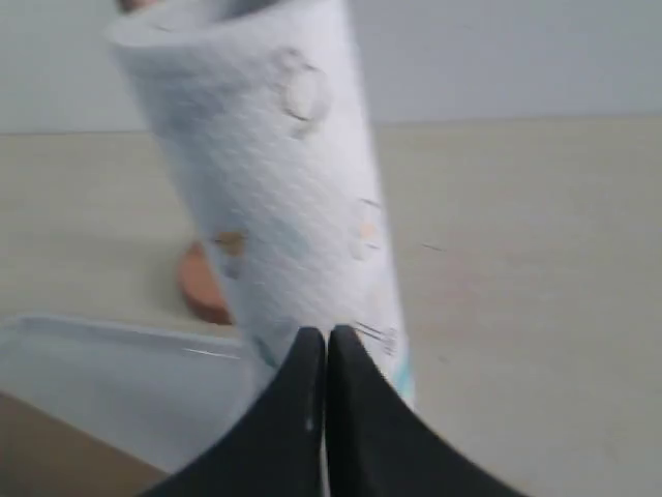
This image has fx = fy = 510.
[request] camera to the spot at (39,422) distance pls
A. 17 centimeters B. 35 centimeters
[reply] B
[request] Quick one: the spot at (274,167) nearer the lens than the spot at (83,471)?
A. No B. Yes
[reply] B
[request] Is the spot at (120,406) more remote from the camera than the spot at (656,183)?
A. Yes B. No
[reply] B
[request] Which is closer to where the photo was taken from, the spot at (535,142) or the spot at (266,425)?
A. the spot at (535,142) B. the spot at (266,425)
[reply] B
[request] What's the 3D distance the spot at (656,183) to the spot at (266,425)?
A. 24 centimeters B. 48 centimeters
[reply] B
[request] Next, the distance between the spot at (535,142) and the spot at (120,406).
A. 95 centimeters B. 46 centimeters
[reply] B
